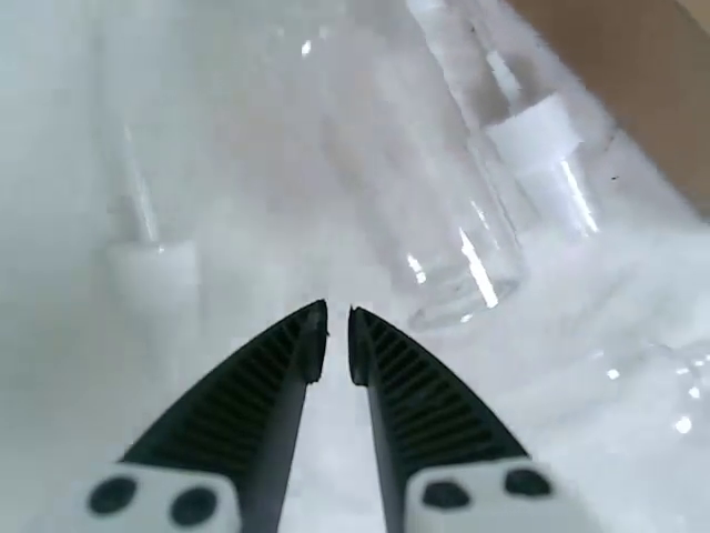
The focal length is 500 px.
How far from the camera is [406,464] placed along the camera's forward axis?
86 mm

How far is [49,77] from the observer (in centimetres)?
15.0

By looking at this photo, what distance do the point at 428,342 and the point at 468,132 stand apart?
0.227ft

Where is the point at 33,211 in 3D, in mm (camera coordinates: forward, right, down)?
(152, -100, -17)

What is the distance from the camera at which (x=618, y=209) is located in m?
0.17

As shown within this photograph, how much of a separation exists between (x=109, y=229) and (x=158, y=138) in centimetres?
3.2

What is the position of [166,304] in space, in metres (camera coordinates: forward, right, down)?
(0.160, -0.063, 0.012)

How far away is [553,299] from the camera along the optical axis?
0.547 feet

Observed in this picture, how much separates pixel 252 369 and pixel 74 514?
1.72 inches

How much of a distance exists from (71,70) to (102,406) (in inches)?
4.13

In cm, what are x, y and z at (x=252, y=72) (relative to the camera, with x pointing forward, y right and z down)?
(15.6, -3.5, -6.0)

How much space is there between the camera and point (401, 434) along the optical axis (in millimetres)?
93

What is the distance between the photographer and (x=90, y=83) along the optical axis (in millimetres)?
151

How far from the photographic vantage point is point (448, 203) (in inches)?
6.26

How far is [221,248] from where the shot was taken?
0.523 ft

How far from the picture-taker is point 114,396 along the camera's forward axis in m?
0.16

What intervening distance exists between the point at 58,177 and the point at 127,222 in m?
0.02

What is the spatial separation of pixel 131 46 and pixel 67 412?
0.12 meters
